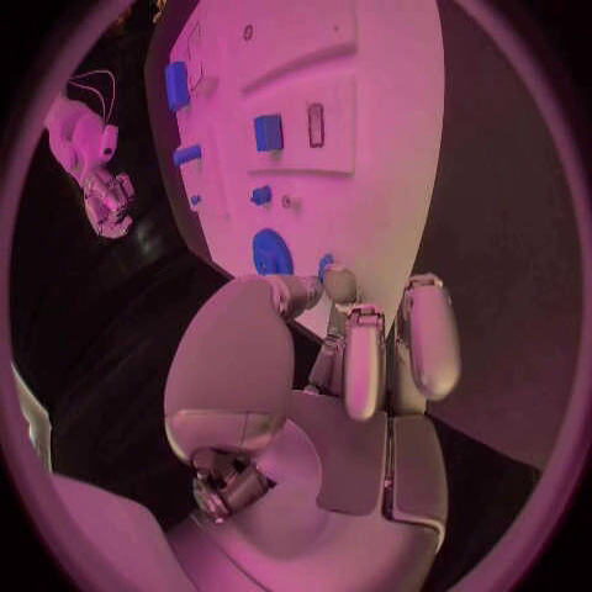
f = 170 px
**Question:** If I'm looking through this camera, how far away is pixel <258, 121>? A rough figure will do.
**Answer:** The distance from the camera to pixel <258, 121> is 10 centimetres.

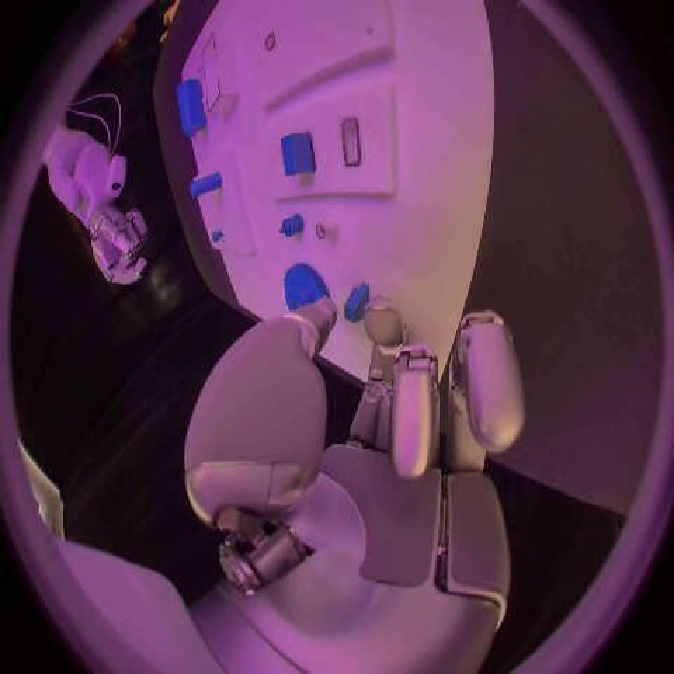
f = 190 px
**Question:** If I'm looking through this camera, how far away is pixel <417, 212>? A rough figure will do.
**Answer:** The distance from the camera to pixel <417, 212> is 10 centimetres.

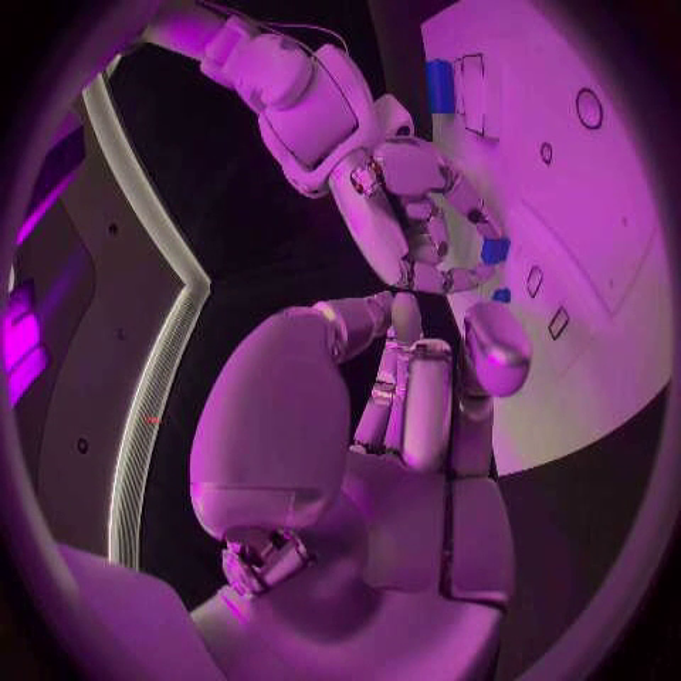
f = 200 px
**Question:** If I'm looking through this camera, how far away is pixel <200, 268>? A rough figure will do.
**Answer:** The distance from the camera to pixel <200, 268> is 113 centimetres.

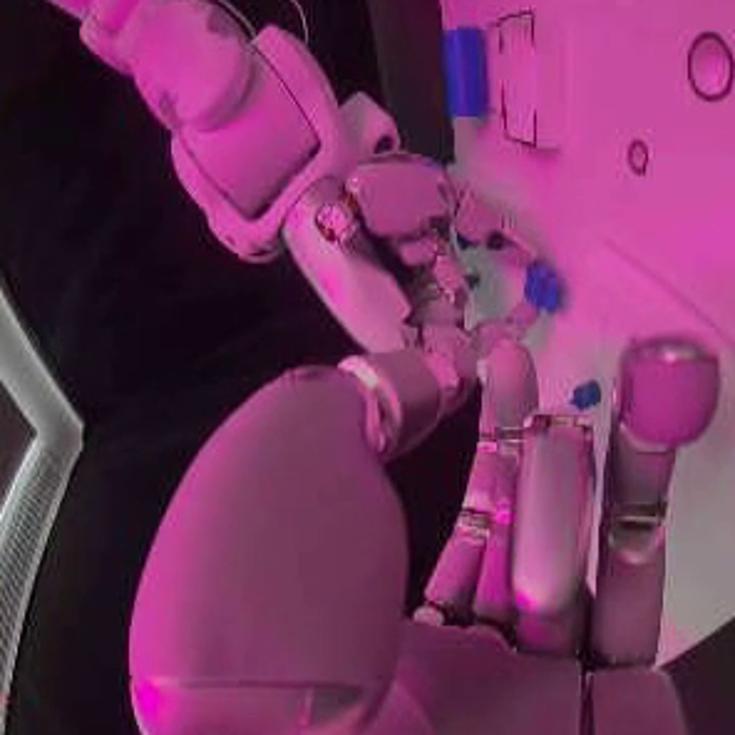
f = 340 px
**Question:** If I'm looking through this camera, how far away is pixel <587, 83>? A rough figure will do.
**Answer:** The distance from the camera to pixel <587, 83> is 13 centimetres.

